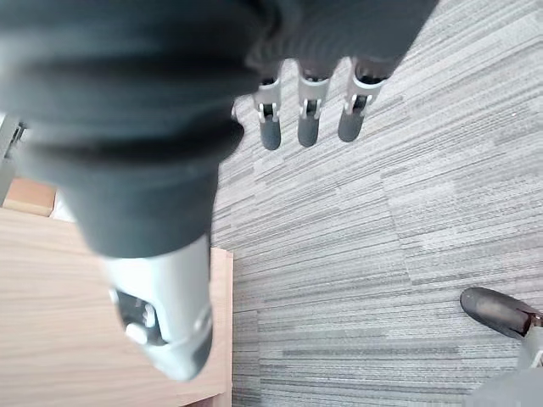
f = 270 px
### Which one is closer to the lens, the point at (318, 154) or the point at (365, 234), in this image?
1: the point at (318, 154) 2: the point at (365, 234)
2

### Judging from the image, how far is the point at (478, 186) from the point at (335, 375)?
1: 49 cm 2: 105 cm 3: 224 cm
1

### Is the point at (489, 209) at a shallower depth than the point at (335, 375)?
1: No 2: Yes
2

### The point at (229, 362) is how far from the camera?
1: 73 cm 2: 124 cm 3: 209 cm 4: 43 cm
1

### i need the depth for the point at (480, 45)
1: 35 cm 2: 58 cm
2

